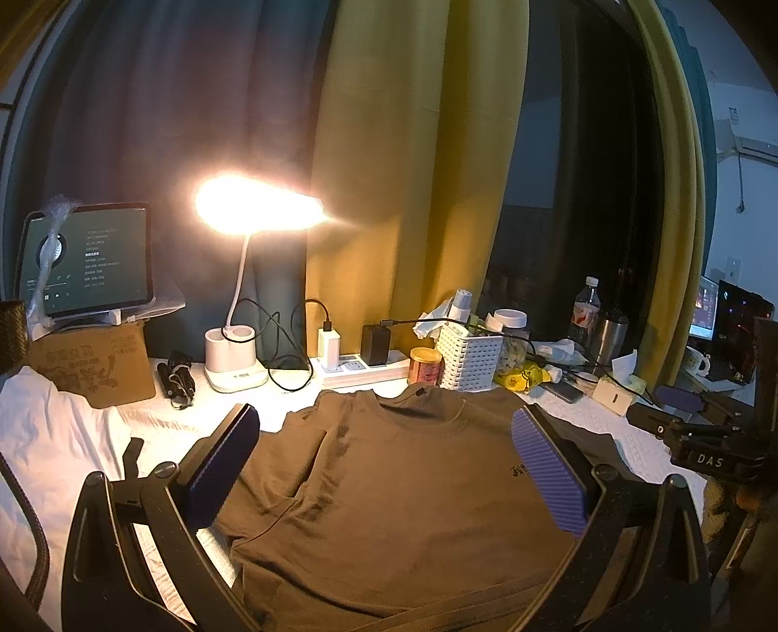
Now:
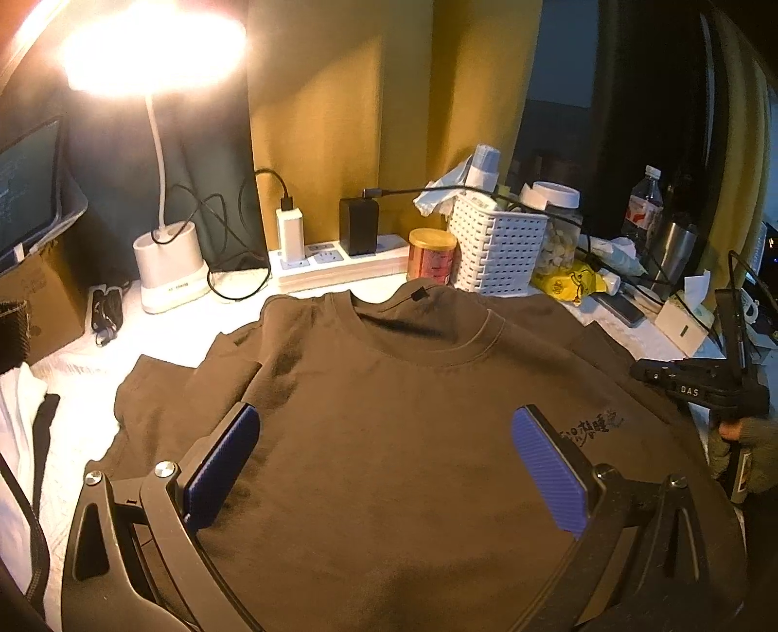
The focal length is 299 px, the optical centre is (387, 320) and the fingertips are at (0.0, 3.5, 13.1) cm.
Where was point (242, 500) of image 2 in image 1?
[328, 505]
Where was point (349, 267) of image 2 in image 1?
[369, 373]
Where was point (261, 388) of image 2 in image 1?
[331, 444]
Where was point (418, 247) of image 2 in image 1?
[416, 361]
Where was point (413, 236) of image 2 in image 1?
[412, 352]
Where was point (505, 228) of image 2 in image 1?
[474, 347]
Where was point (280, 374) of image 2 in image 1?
[340, 437]
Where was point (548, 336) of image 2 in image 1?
[503, 414]
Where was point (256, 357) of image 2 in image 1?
[321, 427]
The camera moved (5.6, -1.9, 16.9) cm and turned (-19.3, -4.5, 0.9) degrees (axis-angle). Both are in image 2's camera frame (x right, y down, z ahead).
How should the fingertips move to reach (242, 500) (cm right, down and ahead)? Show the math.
In image 1: (328, 505)
Lens distortion: too large to triangulate
Estimated depth ≈ 14.8 cm
Right of the camera ≈ -9.2 cm
Down from the camera ≈ 11.4 cm
Offset = (right, down, depth) − fingertips = (-9.2, 11.4, 14.8) − (0.0, 3.5, 13.1) = (-9.2, 7.9, 1.7) cm
Would closing now pinch that exact spot? no
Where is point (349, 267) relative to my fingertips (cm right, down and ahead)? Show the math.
In image 1: (369, 373)
Lens distortion: small
With the camera's turn undone = (369, 373) rotated by (19.3, 4.5, -0.9) degrees = (393, 271)
Disparity in x = 393 − 349 = 44 px
Pixels from centre = 393 − 387 = 6 px
Depth = (focal length × move right − pixels from centre × move ahead) / disparity = (299 × 5.6 − 6 × 16.9) / 44 = (1674.4 − 101.4) / 44 = 1573 / 44 = 35.8 cm
Right of the camera = (x − centre x) × depth / focal length = (349 − 387) × 35.8 / 299 = -4.5 cm
Down from the camera = (y − centre y) × depth / focal length = (267 − 320) × 35.8 / 299 = -6.3 cm
Offset = (right, down, depth) − fingertips = (-4.5, -6.3, 35.8) − (0.0, 3.5, 13.1) = (-4.5, -9.8, 22.7) cm
Would closing now pinch that exact spot? no
